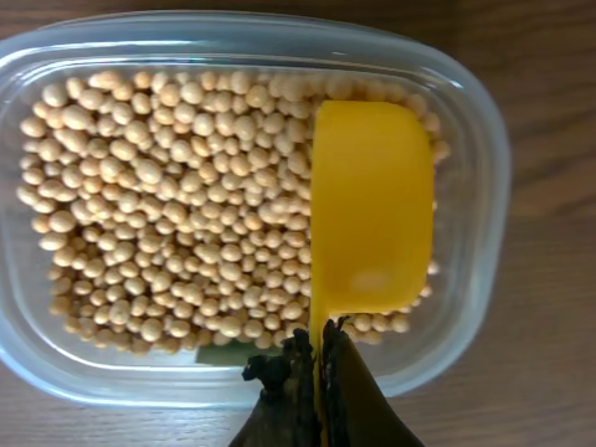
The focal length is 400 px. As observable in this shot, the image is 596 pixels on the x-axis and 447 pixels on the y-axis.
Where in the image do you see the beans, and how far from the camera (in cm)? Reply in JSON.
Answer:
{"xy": [160, 212], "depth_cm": 13.5}

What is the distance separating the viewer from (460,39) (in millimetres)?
172

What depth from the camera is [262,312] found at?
5.78 inches

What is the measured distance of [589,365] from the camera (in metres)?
0.233

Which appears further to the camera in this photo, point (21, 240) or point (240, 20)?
point (21, 240)

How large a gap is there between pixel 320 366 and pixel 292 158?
0.228ft

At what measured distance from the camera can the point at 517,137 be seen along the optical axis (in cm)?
18.7

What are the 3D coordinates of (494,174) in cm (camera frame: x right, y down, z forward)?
(5.8, -1.5, 11.8)

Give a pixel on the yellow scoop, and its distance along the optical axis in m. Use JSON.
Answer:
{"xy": [370, 212], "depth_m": 0.098}

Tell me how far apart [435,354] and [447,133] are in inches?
2.89

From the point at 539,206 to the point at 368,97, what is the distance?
0.131 meters

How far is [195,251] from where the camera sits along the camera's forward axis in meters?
0.140

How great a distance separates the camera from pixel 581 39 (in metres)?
0.175

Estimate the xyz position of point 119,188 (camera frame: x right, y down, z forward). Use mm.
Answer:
(-58, -12, 132)

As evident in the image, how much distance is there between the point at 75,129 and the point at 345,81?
8.3cm

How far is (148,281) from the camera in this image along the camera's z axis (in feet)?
0.463

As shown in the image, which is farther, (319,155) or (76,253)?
(76,253)

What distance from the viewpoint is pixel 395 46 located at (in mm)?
107

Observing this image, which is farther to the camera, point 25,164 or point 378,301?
point 25,164
